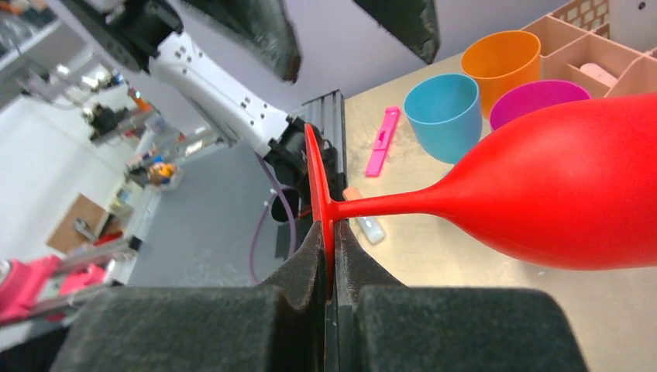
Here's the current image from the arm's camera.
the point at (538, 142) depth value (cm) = 13
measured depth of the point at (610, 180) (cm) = 12
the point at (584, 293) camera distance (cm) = 35
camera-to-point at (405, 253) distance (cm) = 47
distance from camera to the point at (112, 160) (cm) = 275
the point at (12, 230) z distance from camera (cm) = 201
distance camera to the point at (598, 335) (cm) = 32
